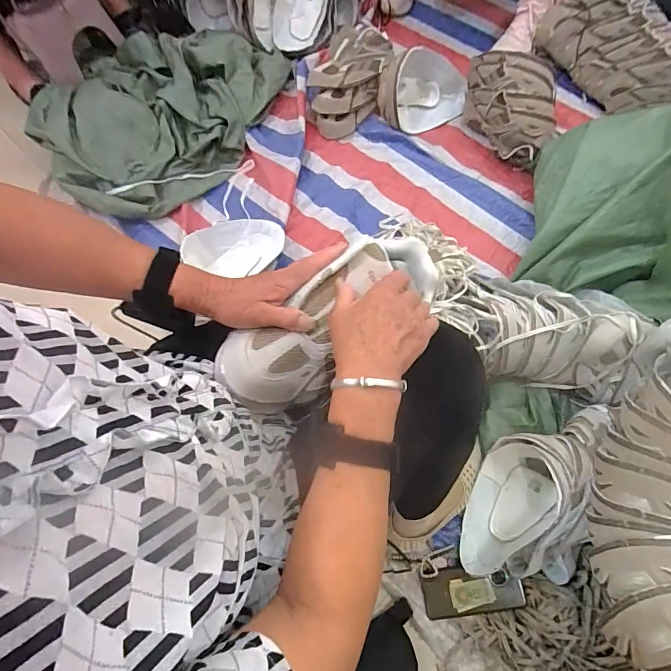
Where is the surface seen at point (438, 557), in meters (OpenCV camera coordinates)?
(0.190, 0.408, 0.682)

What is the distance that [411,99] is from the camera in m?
1.165

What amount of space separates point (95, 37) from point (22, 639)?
5.058 ft

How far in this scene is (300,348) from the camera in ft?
1.421

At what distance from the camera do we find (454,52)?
48.03 inches

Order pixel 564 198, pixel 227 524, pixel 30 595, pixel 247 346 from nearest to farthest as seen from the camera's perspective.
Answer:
1. pixel 30 595
2. pixel 227 524
3. pixel 247 346
4. pixel 564 198

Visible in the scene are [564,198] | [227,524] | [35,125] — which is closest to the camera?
[227,524]

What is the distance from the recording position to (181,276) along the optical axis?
1.363 ft

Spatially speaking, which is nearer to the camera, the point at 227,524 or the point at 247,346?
the point at 227,524

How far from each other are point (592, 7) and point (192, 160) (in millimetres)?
1076

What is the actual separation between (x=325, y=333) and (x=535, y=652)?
0.635 meters

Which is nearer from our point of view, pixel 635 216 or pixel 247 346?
pixel 247 346

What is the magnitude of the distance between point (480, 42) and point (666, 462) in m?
1.302

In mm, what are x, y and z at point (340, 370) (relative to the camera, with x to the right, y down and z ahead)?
(6, 31, 338)

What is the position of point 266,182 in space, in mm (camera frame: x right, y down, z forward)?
(-168, -384, 1087)

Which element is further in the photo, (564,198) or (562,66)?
(562,66)

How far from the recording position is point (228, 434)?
320 mm

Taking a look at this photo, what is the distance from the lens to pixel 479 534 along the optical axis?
676mm

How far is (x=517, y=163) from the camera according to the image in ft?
3.375

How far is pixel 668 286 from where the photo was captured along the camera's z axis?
2.206 ft

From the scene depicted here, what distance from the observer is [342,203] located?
1023mm

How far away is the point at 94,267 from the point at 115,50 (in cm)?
123.4

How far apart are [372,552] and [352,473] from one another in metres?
0.057
